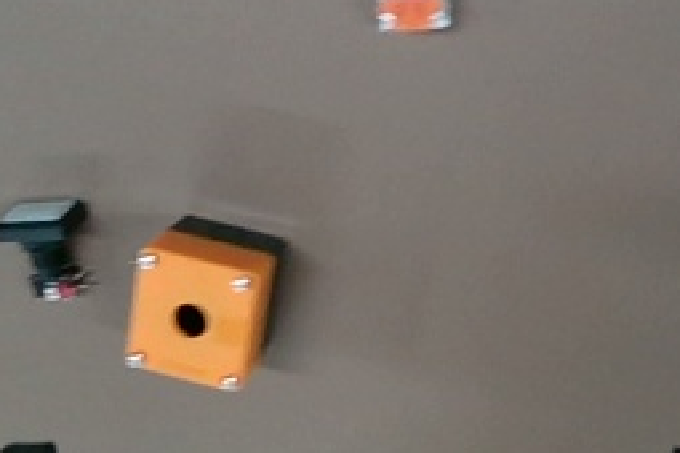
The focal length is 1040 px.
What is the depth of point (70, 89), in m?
0.65
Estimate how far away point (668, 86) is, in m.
0.60
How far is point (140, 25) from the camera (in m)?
0.64
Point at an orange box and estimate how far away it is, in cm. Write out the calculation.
Position in the image: (204, 275)
Edges: (182, 376), (220, 221)
Apparent size = sqrt((220 - 182)**2 + (376 - 221)**2) = 160 px
Actual size ~ 9.7 cm
Distance = focal length * actual size / apparent size = 1040 * 9.7 / 160 = 63.0 cm
